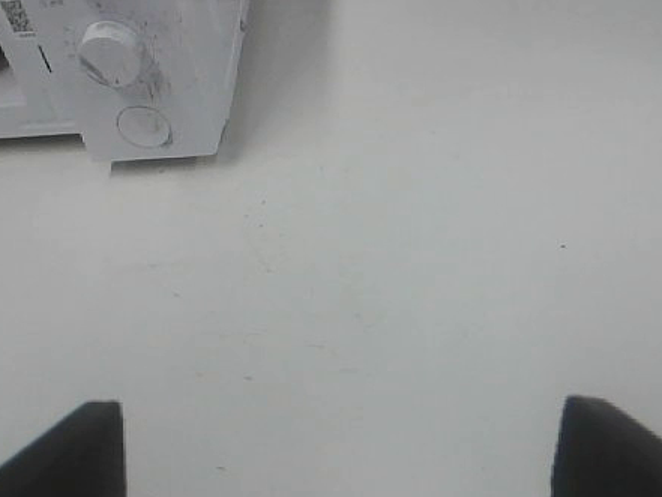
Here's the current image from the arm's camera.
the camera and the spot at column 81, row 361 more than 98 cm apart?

no

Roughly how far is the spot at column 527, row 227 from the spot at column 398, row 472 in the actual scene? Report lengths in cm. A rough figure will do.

About 19 cm.

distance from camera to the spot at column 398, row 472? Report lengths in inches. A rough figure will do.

About 15 in from the camera.

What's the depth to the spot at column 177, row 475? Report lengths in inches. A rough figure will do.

The depth is 15 in.

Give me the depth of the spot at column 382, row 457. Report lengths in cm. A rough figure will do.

I'd say 38 cm.

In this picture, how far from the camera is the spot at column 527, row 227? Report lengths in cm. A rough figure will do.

Maybe 48 cm.

